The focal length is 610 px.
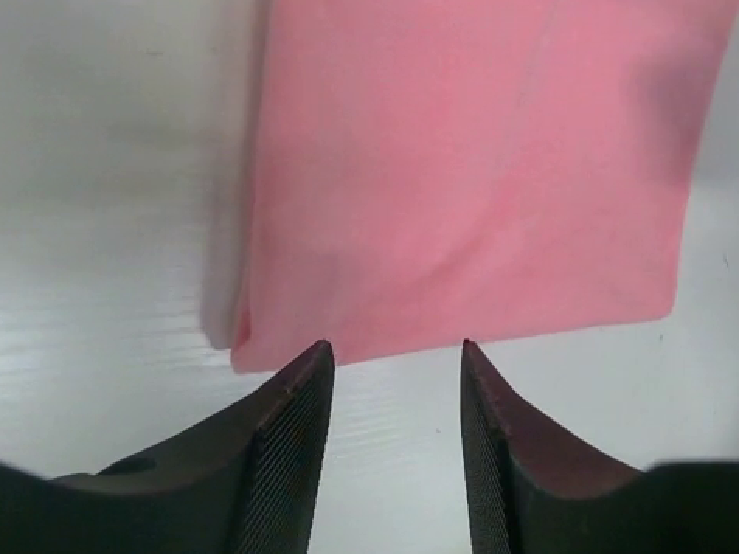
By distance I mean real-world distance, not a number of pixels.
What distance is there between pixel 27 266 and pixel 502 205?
6.64 inches

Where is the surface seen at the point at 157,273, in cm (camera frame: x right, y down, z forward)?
(-6.2, -0.1, 18.4)

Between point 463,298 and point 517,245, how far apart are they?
3.5 centimetres

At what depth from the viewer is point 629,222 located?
303 millimetres

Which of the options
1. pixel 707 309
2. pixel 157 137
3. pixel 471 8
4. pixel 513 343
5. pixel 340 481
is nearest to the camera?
pixel 157 137

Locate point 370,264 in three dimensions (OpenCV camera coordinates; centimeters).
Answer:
(0.1, -0.4, 22.3)

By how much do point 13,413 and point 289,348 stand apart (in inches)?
3.26

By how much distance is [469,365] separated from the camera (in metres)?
0.132

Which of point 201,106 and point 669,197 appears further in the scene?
point 669,197

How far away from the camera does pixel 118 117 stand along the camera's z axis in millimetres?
164

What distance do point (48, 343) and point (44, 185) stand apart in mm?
44

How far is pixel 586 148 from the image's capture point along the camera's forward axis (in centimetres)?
26.5

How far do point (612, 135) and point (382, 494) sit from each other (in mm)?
193

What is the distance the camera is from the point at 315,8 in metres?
0.181

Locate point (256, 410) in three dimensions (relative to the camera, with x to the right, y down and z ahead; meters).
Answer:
(-0.018, 0.022, 0.101)

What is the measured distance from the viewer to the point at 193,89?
0.172 meters

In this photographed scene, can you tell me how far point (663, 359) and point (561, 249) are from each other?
0.150 m

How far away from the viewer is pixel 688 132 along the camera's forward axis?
0.304 metres

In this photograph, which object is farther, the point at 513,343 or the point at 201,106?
the point at 513,343

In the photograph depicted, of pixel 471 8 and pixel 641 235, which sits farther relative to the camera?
pixel 641 235

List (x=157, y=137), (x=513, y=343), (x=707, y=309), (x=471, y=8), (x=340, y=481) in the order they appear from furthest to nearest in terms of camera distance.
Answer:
1. (x=707, y=309)
2. (x=513, y=343)
3. (x=340, y=481)
4. (x=471, y=8)
5. (x=157, y=137)

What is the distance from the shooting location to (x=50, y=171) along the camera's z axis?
0.161 metres

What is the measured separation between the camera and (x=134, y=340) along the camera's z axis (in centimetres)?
18.7
